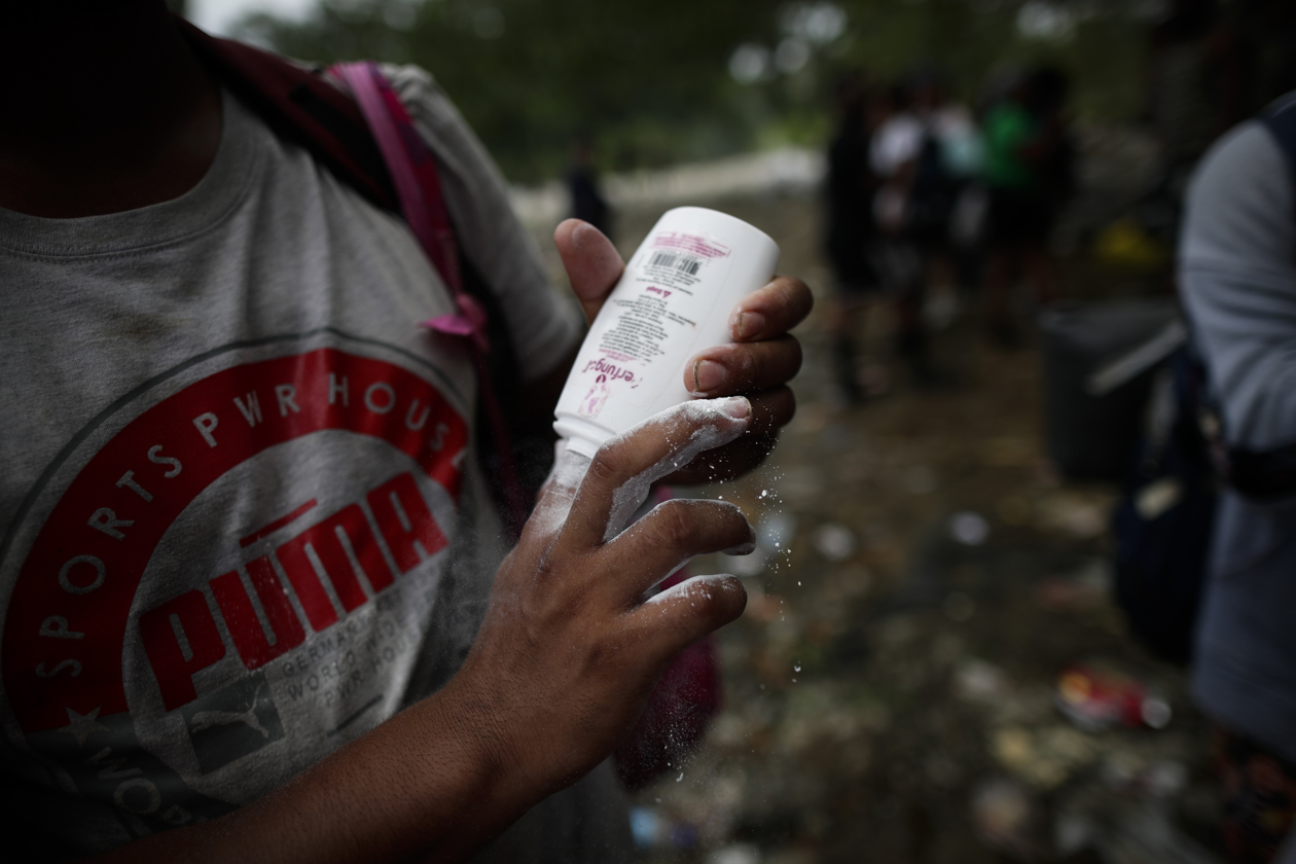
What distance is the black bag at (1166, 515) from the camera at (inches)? Approximately 26.4 inches
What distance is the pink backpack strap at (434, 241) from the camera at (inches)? Approximately 17.7 inches
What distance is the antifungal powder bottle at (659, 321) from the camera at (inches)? Approximately 13.7 inches
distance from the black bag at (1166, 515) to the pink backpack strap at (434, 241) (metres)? Approximately 0.647 metres
